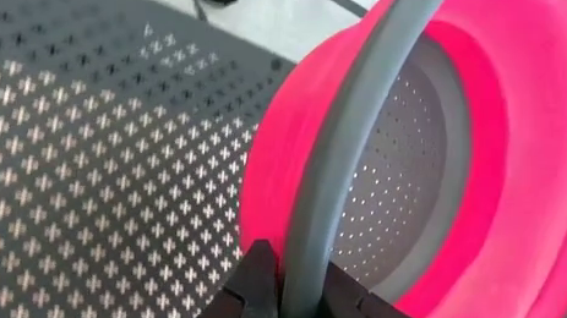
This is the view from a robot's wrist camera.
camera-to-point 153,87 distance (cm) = 23.6
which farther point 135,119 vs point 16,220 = point 135,119
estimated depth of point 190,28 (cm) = 26.1
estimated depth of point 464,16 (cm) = 15.4
